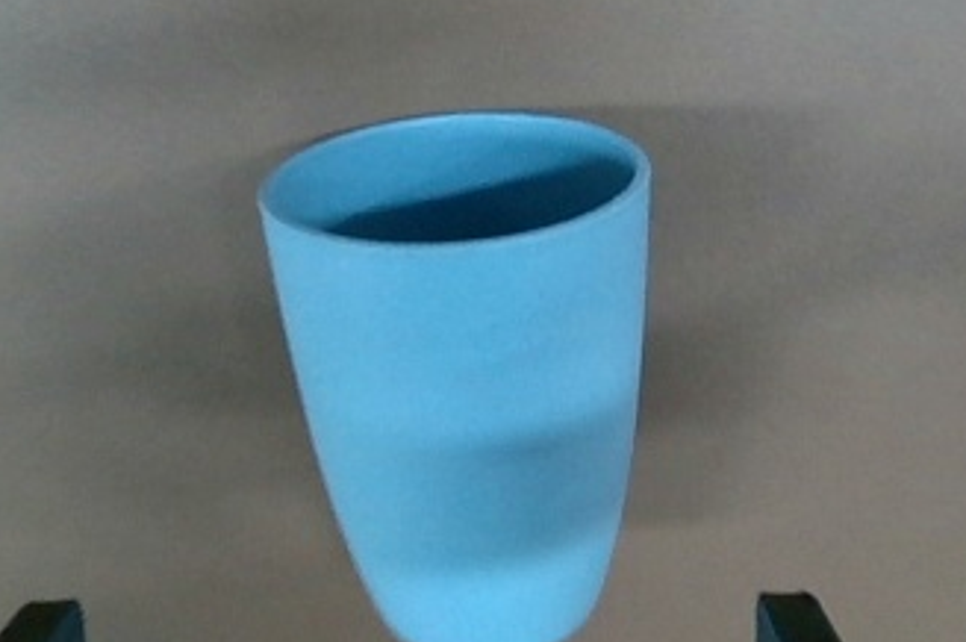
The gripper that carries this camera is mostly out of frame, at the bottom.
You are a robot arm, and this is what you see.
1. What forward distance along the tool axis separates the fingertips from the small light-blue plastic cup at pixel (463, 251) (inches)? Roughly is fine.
About 2 inches.
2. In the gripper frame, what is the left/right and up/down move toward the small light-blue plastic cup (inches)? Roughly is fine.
0 inches right, 2 inches up.
